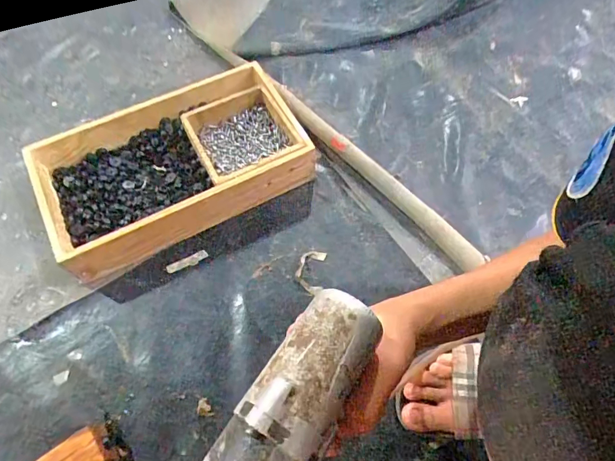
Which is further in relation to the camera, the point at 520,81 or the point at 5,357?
the point at 520,81

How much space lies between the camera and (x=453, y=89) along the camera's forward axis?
77.6 centimetres

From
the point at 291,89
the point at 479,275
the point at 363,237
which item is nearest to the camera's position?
the point at 479,275

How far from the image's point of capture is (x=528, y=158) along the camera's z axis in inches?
27.90

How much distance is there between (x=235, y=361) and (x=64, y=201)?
33.5cm

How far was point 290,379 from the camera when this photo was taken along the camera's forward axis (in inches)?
8.50

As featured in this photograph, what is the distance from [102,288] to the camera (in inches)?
22.65

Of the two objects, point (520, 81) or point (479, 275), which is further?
point (520, 81)

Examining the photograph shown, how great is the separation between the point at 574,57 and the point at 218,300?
0.811 meters

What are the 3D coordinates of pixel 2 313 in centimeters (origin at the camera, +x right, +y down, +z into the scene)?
(-40.7, 11.1, 56.2)

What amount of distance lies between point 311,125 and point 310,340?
20.20 inches

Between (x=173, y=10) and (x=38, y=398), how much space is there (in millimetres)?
647

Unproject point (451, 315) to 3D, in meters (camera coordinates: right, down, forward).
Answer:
(0.116, 0.068, 0.339)

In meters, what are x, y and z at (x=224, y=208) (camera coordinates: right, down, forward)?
(-0.124, -0.033, 0.626)

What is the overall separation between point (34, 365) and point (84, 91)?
0.449 meters

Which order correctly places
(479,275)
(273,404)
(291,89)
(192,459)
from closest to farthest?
(273,404) → (479,275) → (192,459) → (291,89)

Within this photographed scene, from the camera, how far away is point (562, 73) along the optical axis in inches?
31.23

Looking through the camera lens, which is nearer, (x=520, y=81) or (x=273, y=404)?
(x=273, y=404)

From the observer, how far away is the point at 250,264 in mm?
603

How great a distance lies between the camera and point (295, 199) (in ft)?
2.135

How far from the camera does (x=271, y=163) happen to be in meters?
0.590

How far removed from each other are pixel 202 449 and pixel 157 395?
87 mm

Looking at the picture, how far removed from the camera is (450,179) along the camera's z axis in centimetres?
68.2
